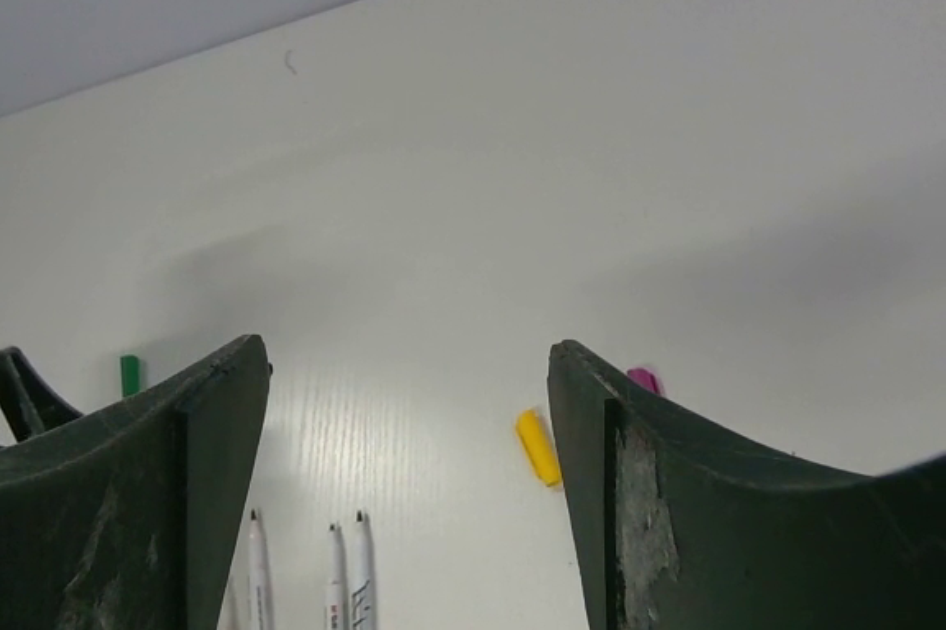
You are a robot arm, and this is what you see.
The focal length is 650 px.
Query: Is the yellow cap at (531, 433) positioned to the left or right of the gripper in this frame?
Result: Right
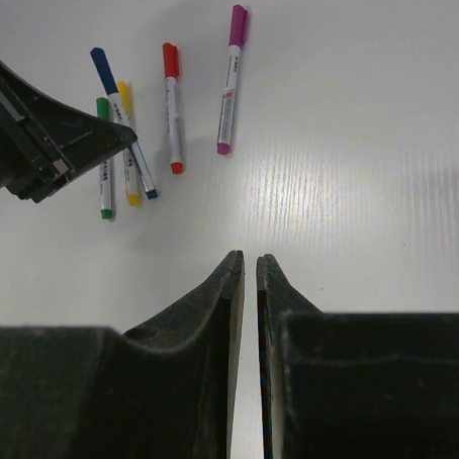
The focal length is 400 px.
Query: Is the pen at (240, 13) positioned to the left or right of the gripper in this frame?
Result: Left
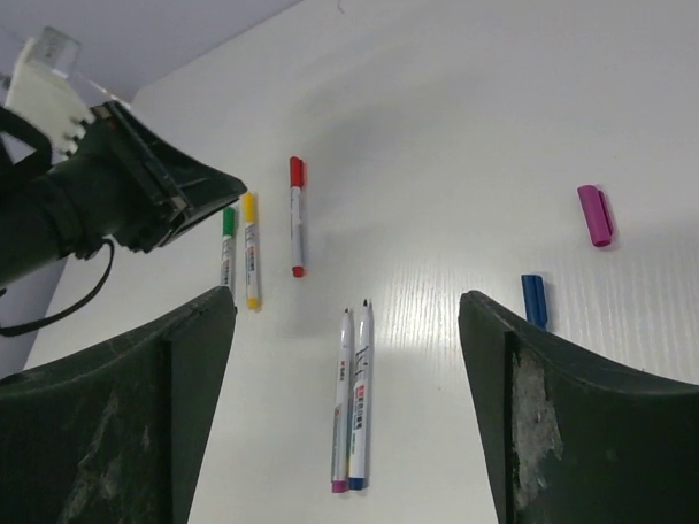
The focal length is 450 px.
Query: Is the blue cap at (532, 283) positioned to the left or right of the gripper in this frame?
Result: Right
